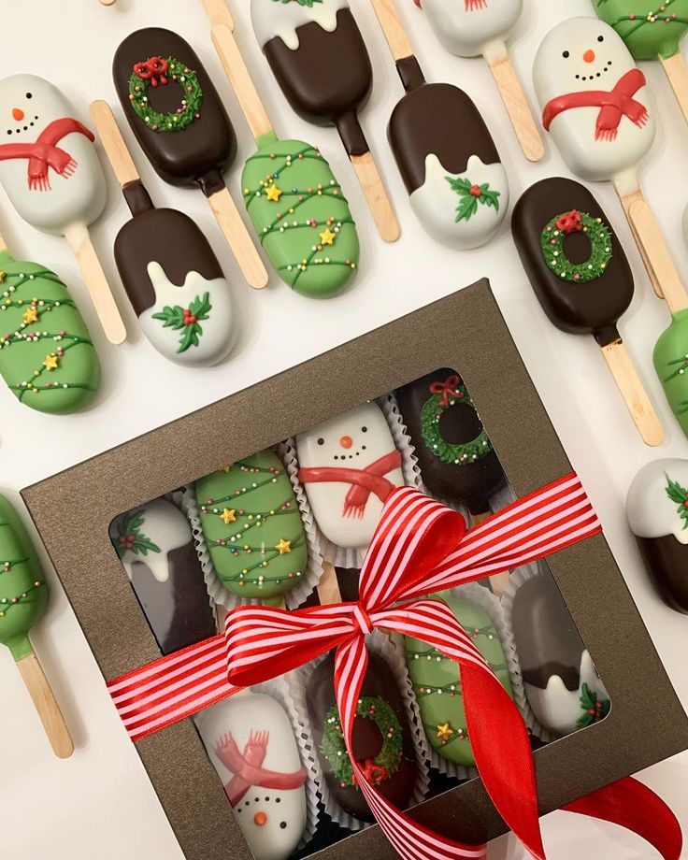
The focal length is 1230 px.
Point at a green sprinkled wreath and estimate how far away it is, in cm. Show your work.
Position in the image: (369, 766)
Endpoints: (335, 775), (394, 711)
Apparent size = sqrt((394 - 335)**2 + (775 - 711)**2) = 87 px
Actual size ~ 3.2 cm
Depth = focal length * actual size / apparent size = 1230 * 3.2 / 87 = 45.2 cm
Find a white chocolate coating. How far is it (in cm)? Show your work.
Position in the image: (587, 78)
Endpoints: (568, 20), (613, 177)
Apparent size = sqrt((613 - 568)**2 + (177 - 20)**2) = 163 px
Actual size ~ 7.0 cm
Depth = focal length * actual size / apparent size = 1230 * 7.0 / 163 = 52.8 cm
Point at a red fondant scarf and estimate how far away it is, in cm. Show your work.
Position in the image: (606, 106)
Endpoints: (542, 115), (639, 102)
Apparent size = sqrt((639 - 542)**2 + (115 - 102)**2) = 98 px
Actual size ~ 4.2 cm
Depth = focal length * actual size / apparent size = 1230 * 4.2 / 98 = 52.7 cm
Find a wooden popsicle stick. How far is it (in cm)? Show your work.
Position in the image: (96, 283)
Endpoints: (73, 224), (120, 343)
Apparent size = sqrt((120 - 73)**2 + (343 - 224)**2) = 128 px
Actual size ~ 5.6 cm
Depth = focal length * actual size / apparent size = 1230 * 5.6 / 128 = 53.8 cm
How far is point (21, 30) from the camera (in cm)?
55.9
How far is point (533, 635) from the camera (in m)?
0.451
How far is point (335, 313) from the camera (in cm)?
54.5
